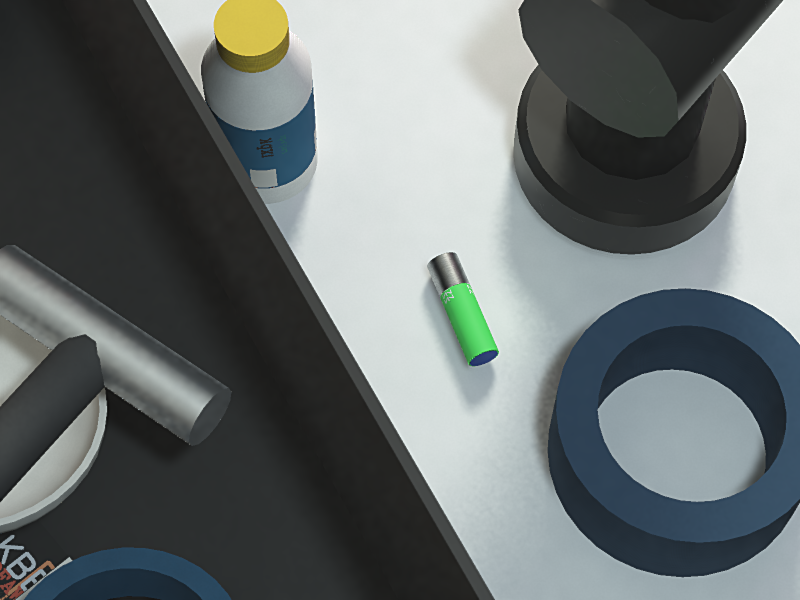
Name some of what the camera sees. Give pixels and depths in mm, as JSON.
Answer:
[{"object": "battery", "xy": [462, 309], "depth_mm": 853}]

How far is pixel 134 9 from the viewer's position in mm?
740

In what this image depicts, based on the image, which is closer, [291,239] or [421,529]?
[421,529]

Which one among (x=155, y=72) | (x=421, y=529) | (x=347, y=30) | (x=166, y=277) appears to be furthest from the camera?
(x=347, y=30)

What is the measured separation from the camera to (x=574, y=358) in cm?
80.7

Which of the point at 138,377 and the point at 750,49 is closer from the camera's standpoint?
the point at 138,377

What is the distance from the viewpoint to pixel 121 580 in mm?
790

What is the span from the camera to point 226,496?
2.722 ft

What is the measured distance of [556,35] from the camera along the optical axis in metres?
0.768

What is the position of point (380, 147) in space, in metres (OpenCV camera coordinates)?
(-0.009, -0.069, 0.902)

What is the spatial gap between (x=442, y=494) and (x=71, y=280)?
0.621 feet

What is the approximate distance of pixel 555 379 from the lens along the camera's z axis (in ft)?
2.806

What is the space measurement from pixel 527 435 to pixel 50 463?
20.1cm

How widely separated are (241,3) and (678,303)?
8.53 inches

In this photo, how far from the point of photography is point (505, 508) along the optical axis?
0.831m

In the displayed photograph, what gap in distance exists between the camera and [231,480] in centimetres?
83.3

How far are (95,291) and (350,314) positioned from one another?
112 millimetres

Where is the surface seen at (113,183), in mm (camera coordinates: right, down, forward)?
(-129, -52, 890)
